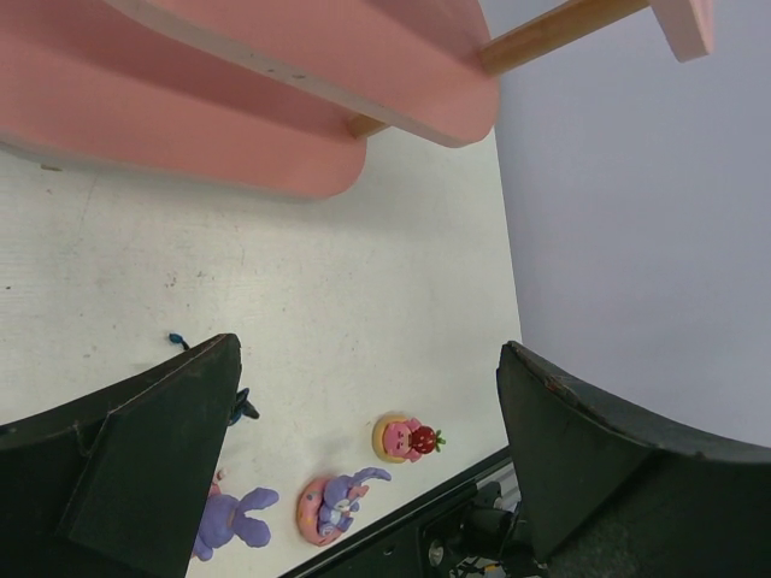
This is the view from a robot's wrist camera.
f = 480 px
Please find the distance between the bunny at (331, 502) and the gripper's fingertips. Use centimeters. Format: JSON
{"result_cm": 32.9}
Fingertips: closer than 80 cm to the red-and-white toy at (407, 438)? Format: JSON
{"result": true}
